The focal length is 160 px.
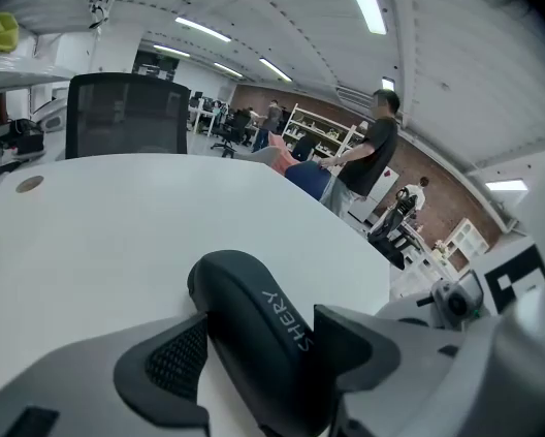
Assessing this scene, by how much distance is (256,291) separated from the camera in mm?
106

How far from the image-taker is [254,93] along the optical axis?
16.567 ft

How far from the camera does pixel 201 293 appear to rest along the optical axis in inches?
4.26

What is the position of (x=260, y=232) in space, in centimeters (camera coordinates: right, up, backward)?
(-2.1, -2.5, -27.4)

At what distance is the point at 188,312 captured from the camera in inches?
4.71

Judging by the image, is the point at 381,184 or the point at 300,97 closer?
the point at 381,184

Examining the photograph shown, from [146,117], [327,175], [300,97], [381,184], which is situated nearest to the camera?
[146,117]

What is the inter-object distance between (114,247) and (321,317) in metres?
0.22

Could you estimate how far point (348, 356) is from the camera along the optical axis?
68mm

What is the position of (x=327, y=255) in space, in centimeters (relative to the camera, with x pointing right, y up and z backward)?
(11.4, -7.4, -30.7)

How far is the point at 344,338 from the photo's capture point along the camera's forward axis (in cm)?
7.4

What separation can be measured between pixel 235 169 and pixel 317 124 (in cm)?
488.2

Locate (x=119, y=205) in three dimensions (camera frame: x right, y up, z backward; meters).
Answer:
(-0.223, 0.026, -0.169)

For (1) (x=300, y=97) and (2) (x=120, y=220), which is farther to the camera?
(1) (x=300, y=97)

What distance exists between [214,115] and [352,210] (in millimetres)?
4939

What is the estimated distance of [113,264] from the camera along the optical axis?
0.11 m

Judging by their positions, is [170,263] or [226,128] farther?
[226,128]

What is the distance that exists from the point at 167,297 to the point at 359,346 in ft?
0.53

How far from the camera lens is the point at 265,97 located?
488.8 cm

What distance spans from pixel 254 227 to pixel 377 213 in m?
4.79

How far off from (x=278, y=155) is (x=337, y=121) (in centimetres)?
392.3

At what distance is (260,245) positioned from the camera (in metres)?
0.25

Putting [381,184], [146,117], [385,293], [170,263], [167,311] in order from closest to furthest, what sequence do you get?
[167,311] → [170,263] → [385,293] → [146,117] → [381,184]
